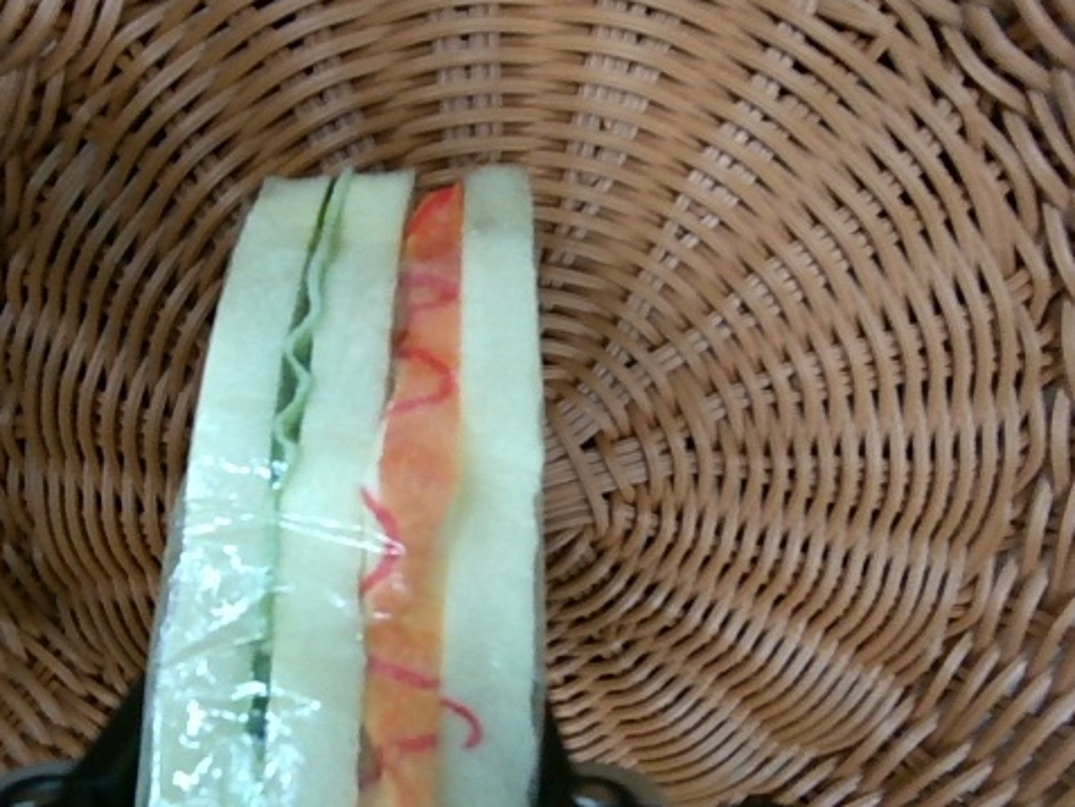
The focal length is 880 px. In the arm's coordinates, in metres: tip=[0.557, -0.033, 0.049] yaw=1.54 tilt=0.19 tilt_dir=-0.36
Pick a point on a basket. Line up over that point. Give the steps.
Basket: pixel (812, 113)
Spot straight below the gripper: (365, 605)
Offset right in the picture: about 0.084 m
Offset up in the picture: about 0.105 m
Picture right, in the arm's axes = (cos(yaw), sin(yaw)) = (cos(1.54), sin(1.54)) = (0.031, 1.000)
Picture up, in the arm's axes = (-sin(yaw), cos(yaw)) = (-1.000, 0.031)
Move = offset right * picture right + offset up * picture up = 0.084 * (0.031, 1.000) + 0.105 * (-1.000, 0.031) = (-0.102, 0.087) m
Target = tip + move = (0.557, -0.033) + (-0.102, 0.087) = (0.455, 0.054) m
Distance to move = sqrt((-0.102)^2 + 0.087^2) = 0.134 m
Lined up already (within 0.02 m)? 0.134 >= 0.02, so no
